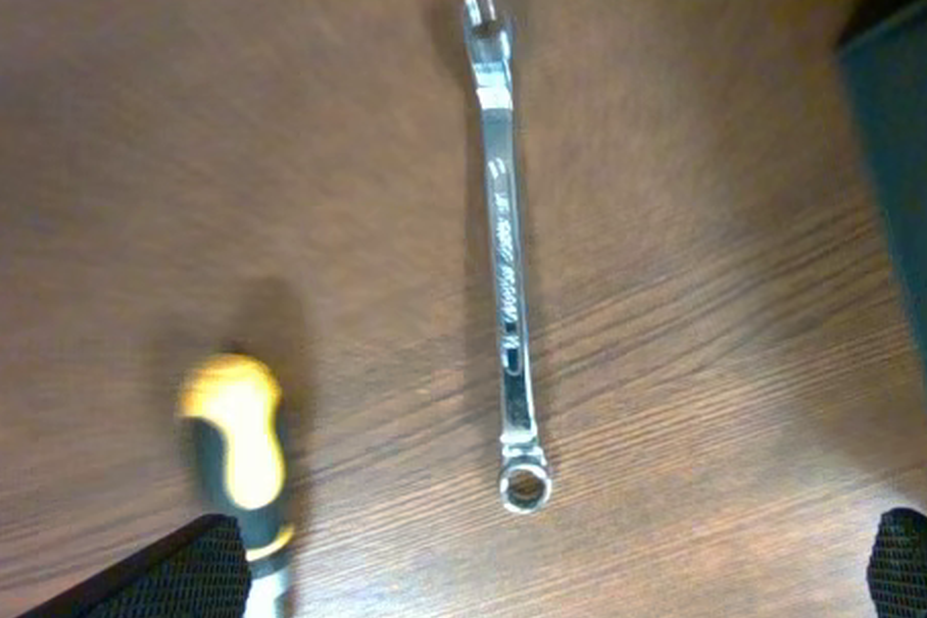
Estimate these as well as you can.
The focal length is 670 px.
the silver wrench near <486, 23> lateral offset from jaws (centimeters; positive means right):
-2.3
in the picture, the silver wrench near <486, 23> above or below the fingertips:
above
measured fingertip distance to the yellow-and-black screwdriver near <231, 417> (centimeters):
14.8
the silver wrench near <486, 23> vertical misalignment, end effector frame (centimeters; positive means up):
6.3
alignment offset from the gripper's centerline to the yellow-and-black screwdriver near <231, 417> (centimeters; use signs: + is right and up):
(-10.1, -4.6)
